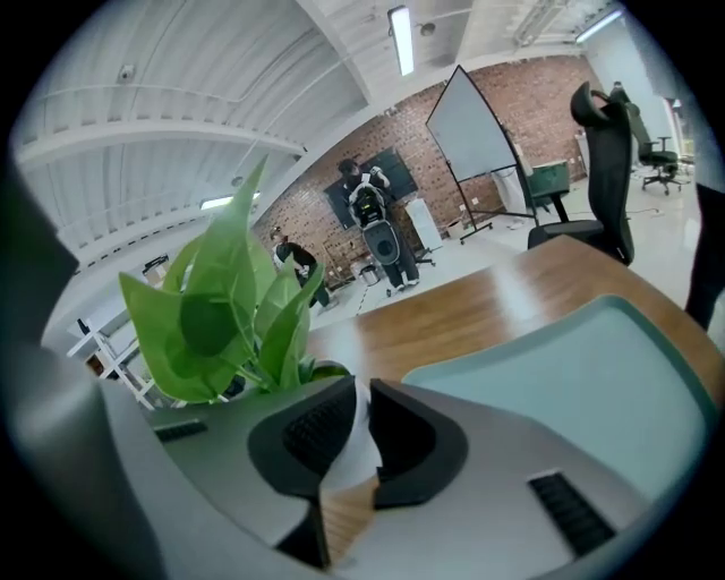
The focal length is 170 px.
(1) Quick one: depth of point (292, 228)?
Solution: 3.55m
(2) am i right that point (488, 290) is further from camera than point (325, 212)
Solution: no
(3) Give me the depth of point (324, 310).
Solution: 3.11m
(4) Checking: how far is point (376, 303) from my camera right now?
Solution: 2.26m
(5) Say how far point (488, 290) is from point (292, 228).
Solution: 3.96m
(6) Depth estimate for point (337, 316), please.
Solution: 2.58m
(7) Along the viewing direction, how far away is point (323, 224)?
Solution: 3.37m
